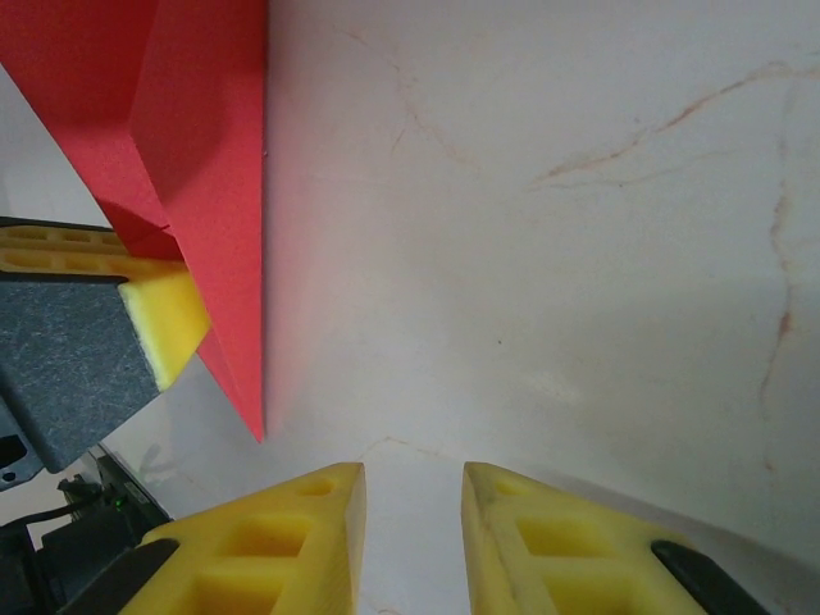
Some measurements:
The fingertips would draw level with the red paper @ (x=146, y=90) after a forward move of 6 cm.
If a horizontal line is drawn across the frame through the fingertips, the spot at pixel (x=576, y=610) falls below it.
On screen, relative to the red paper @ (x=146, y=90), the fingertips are lower.
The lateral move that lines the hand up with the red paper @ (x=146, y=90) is 6 cm left.
